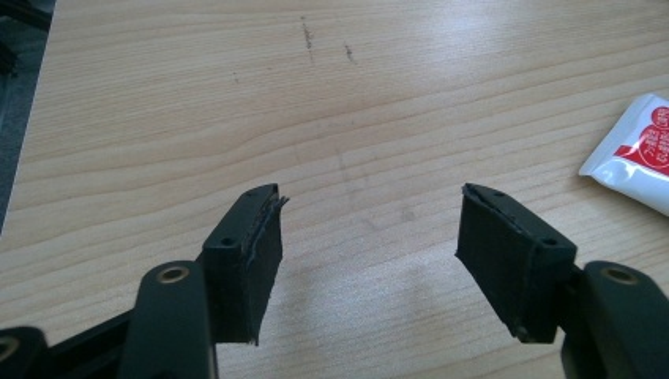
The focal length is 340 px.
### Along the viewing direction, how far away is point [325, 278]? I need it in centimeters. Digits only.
13.0

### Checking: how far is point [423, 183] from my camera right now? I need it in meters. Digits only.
0.149

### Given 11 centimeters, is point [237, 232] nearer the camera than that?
Yes

